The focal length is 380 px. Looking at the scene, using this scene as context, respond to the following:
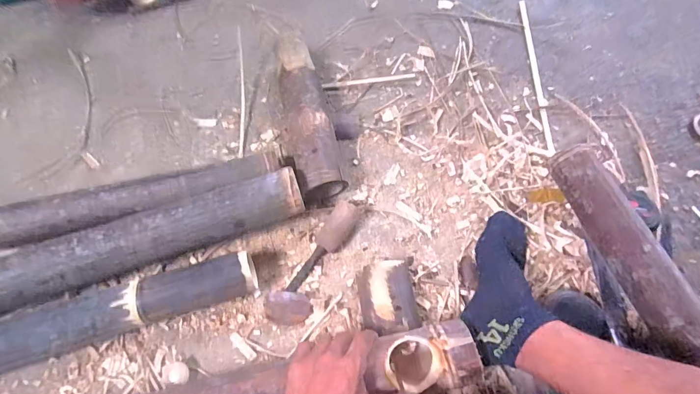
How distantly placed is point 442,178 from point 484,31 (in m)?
0.366

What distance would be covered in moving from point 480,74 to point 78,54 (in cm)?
80.0

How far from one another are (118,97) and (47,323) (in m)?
0.428

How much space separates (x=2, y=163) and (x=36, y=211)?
0.205 m

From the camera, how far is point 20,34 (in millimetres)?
766

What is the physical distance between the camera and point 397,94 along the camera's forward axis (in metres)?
0.750

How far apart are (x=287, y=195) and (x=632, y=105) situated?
680mm

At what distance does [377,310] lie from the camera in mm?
538

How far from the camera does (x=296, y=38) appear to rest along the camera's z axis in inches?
27.91

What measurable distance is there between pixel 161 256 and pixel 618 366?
0.580m

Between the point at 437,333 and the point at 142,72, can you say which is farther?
the point at 142,72

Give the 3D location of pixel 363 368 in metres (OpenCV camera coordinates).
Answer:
(0.016, 0.192, 0.431)

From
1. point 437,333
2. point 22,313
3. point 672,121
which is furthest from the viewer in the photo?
point 672,121

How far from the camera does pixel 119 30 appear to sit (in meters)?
0.779

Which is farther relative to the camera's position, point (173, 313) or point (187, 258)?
point (187, 258)

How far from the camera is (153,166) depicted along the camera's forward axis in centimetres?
67.4

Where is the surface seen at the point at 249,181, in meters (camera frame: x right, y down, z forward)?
(-0.152, -0.024, 0.578)

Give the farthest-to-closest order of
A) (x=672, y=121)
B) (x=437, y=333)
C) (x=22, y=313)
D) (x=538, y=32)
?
(x=538, y=32), (x=672, y=121), (x=22, y=313), (x=437, y=333)

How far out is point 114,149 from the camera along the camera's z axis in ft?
2.239

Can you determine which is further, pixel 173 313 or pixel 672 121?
pixel 672 121

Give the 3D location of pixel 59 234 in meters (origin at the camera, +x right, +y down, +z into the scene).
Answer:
(-0.416, 0.054, 0.550)

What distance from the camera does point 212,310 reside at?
0.576 m

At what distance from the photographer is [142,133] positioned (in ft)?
2.289
